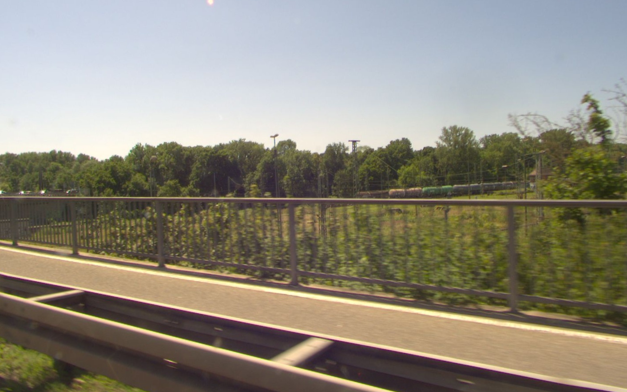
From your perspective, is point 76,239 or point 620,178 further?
point 620,178

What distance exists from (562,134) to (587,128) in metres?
1.85

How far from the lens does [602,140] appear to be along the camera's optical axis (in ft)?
28.5

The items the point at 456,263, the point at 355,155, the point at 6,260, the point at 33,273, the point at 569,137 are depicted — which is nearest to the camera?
the point at 456,263

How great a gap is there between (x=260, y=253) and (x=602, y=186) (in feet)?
20.0

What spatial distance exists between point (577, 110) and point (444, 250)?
14.0 feet

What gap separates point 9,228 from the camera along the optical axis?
8.98m

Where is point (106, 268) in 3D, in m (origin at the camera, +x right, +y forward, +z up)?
(-3.16, 6.43, -1.06)

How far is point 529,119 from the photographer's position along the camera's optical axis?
358 inches

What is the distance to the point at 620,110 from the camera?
31.3 ft

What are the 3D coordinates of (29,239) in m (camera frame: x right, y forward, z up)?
(-5.73, 8.42, -0.84)

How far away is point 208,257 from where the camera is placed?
6.11m

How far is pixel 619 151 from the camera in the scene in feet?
26.9

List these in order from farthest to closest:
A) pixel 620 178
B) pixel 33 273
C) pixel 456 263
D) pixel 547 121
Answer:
pixel 620 178, pixel 547 121, pixel 33 273, pixel 456 263

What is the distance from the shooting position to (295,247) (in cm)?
523

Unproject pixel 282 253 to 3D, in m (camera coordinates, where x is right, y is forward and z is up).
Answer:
(-0.44, 5.99, -0.76)

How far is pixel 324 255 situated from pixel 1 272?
500 cm

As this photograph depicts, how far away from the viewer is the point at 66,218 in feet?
25.7

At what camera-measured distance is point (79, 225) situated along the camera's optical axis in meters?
7.48

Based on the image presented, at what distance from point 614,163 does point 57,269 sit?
936 centimetres

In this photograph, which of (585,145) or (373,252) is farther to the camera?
(585,145)

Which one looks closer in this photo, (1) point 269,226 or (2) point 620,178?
(1) point 269,226

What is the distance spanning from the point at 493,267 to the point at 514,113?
4905mm
